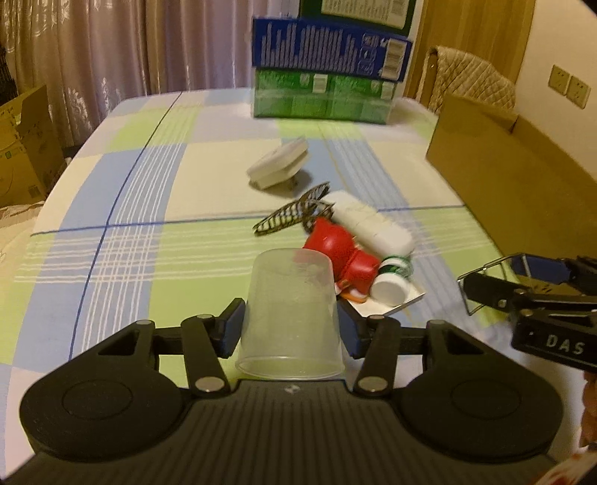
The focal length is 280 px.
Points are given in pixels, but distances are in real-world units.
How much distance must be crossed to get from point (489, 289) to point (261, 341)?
0.137 meters

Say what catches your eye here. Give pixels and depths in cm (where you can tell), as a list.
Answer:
- striped hair clip [294,212]: 29.0 cm
- white card [395,304]: 22.0 cm
- white oblong case [373,223]: 26.7 cm
- white plug adapter [278,164]: 28.4 cm
- clear plastic cup [291,309]
- small green-and-white bottle [392,280]: 21.0 cm

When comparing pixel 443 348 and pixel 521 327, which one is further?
pixel 521 327

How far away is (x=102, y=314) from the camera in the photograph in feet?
0.635

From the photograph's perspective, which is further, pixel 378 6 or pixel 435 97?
pixel 435 97

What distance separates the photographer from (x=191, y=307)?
0.696 ft

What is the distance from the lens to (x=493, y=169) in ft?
0.918

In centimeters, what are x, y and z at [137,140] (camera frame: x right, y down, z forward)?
(-25.8, -16.0, 39.2)

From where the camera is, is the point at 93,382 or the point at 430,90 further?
the point at 430,90

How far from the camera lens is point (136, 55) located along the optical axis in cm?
102.1

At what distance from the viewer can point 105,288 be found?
212 millimetres

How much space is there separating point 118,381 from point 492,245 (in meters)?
0.391

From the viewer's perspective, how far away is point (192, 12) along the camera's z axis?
93.5cm

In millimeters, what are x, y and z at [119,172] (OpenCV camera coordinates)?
(-245, -91, 331)

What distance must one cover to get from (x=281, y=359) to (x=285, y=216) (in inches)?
7.67

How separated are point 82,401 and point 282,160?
0.886ft

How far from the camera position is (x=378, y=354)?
74 millimetres

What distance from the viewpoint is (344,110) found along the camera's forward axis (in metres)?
0.471
